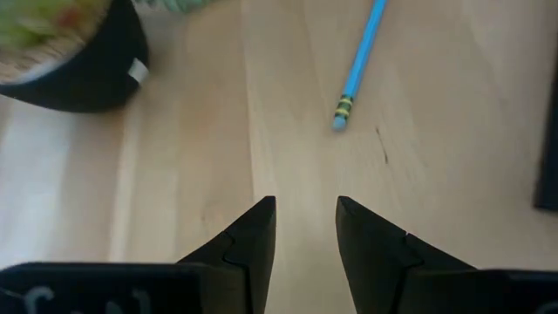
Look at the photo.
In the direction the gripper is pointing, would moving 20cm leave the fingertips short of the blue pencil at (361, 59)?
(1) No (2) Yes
1
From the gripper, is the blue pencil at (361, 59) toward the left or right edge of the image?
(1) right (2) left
1
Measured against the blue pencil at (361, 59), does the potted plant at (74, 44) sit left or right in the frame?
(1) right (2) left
2
